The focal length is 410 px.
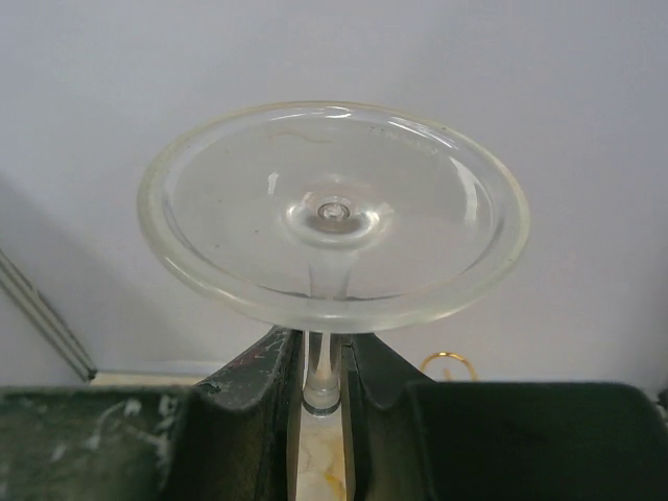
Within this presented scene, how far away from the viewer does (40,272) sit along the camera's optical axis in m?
0.826

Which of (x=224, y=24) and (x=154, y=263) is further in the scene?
(x=154, y=263)

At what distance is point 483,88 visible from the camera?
18.19 inches

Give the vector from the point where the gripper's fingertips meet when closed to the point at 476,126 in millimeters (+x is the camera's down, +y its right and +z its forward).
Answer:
(-173, 175, 341)

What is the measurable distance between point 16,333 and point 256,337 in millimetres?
508

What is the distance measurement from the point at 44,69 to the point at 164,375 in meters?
0.640

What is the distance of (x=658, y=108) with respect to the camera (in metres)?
0.439

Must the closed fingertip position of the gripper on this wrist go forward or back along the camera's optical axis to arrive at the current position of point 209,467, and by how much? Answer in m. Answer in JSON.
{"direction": "back", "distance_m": 0.111}

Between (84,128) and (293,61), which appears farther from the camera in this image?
(84,128)

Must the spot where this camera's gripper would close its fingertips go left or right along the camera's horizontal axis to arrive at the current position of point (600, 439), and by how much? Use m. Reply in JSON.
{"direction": "right", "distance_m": 0.025}

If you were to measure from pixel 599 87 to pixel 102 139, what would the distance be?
0.654 metres

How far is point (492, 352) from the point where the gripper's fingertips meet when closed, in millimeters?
639

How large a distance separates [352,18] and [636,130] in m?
0.343

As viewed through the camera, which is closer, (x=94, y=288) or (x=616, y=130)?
(x=616, y=130)

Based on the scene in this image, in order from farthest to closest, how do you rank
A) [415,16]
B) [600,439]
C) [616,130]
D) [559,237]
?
[559,237] → [616,130] → [415,16] → [600,439]

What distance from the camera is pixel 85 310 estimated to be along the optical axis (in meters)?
0.876

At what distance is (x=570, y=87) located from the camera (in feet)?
1.457

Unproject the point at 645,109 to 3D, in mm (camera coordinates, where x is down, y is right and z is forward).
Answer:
(-159, 341, 442)

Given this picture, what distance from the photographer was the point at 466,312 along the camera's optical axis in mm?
665

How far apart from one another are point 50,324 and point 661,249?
1.133m

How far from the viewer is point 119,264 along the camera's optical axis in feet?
2.506

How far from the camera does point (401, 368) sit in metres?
0.087

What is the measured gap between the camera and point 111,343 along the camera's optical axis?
36.78 inches

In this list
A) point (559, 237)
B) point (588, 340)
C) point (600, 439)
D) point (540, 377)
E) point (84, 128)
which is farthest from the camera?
point (540, 377)

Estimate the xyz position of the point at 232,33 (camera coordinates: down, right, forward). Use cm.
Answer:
(-26.0, -12.0, 47.9)

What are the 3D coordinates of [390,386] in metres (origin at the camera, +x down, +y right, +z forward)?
(0.025, 0.011, 0.076)

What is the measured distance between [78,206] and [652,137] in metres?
0.834
